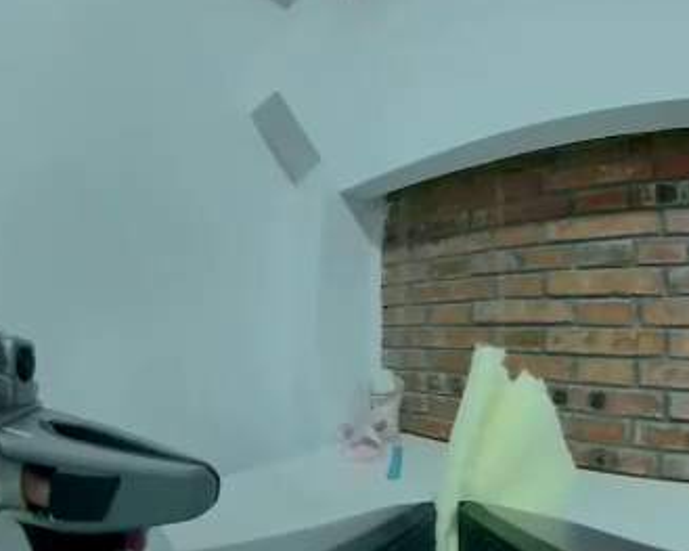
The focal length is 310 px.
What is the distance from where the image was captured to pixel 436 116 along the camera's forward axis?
67.7 cm

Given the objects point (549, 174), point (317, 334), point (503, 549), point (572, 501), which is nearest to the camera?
point (503, 549)

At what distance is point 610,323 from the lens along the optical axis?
1.462ft

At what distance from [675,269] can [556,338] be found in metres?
0.27

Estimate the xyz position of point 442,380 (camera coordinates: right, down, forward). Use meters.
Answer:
(0.233, 0.253, 0.713)

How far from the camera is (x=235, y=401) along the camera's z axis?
2.293 feet

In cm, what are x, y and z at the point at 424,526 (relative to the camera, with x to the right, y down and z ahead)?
(2.0, 7.9, 7.7)

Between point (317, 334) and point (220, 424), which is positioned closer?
point (220, 424)

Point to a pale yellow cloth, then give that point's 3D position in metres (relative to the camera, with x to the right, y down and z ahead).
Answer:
(495, 428), at (0.053, 0.055, 0.095)

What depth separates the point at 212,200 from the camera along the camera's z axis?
0.81m

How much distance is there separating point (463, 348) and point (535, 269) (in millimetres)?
249

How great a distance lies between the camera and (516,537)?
0.06 meters

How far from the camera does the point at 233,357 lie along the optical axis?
74.0cm

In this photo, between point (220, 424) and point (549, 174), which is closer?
point (549, 174)

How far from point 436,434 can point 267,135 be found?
92.9 centimetres

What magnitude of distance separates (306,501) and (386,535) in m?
0.48

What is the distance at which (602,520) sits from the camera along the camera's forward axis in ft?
0.82

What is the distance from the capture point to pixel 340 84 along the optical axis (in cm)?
95.1
